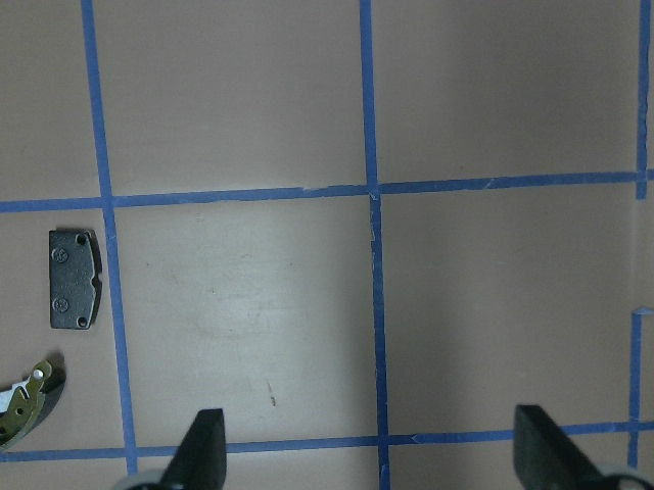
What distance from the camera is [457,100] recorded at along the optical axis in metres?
0.42

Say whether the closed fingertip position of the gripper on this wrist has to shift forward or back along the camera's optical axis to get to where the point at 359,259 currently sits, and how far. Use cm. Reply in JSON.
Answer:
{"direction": "forward", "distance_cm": 27.5}

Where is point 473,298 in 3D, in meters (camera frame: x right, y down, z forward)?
(0.133, 0.048, 0.440)

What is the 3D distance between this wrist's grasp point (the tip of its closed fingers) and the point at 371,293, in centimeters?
28.0

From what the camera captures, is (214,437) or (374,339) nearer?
(214,437)

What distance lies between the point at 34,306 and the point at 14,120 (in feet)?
0.55

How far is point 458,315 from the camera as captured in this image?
442 mm

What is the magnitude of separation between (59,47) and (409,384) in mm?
437

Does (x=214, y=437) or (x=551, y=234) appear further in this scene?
(x=551, y=234)

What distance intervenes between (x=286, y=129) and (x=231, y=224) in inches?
3.88

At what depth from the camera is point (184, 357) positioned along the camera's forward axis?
1.458 feet

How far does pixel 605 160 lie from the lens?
426 millimetres

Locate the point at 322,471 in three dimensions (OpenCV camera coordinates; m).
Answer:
(-0.007, 0.217, 0.458)

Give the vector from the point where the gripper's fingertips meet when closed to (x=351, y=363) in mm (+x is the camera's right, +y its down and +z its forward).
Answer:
(8, 53, 286)

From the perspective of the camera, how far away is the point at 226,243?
17.02 inches

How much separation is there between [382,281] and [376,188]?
86mm

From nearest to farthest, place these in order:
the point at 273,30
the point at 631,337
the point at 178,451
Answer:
the point at 178,451
the point at 273,30
the point at 631,337

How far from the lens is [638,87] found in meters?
0.42

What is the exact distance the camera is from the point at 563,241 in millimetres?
434

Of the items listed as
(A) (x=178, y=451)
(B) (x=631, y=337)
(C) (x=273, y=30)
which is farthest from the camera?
(B) (x=631, y=337)

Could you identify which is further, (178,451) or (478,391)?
(478,391)

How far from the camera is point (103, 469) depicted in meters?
0.46

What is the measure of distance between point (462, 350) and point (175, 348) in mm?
269

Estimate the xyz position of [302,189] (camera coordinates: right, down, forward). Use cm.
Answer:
(-2.4, -5.2, 42.7)

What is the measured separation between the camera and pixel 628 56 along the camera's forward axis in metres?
0.42

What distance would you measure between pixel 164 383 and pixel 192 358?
37 millimetres

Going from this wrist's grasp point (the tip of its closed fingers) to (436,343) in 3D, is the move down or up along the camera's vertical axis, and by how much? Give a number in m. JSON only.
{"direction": "down", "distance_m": 0.033}
